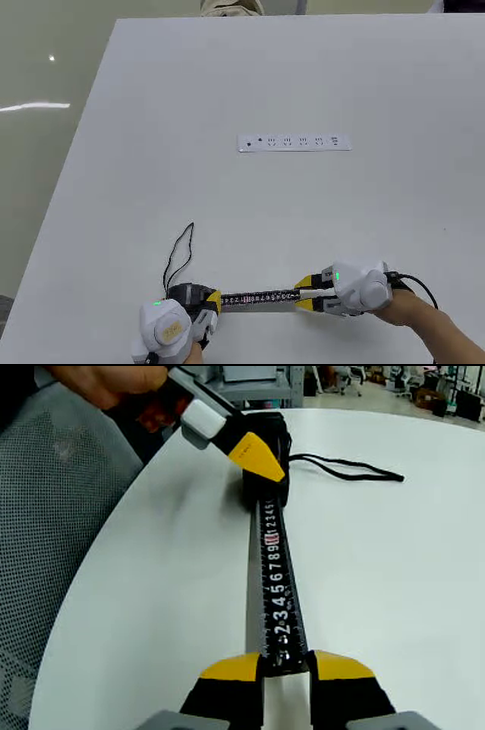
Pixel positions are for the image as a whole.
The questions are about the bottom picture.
the blade at <277, 578> z distance from camera: 15.7 cm.
the spot at pixel <251, 554> camera range: 22.2 cm.
the spot at pixel <204, 528> depth (from camera): 25.3 cm.
nearest pick (the spot at pixel <167, 678>, the spot at pixel <383, 688>): The spot at pixel <383, 688>.
the spot at pixel <454, 417> range from camera: 297.9 cm.
